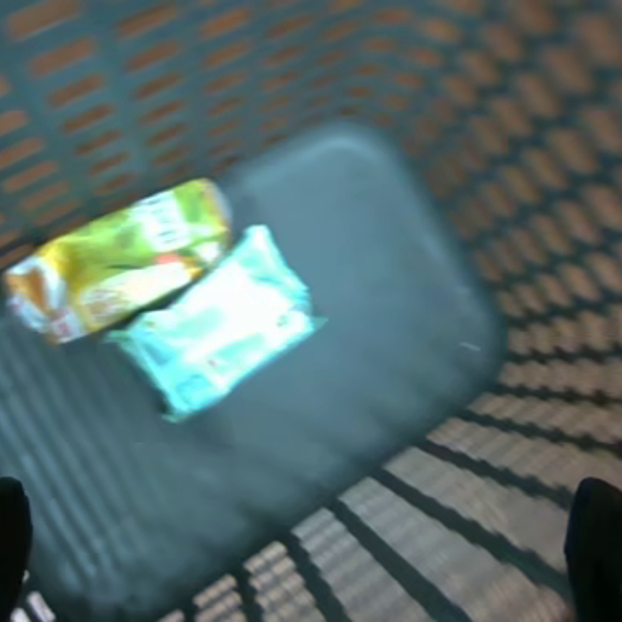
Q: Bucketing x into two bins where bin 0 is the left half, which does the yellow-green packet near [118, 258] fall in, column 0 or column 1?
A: column 0
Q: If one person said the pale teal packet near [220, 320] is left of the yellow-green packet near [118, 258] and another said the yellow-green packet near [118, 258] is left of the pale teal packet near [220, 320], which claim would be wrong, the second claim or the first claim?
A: the first claim
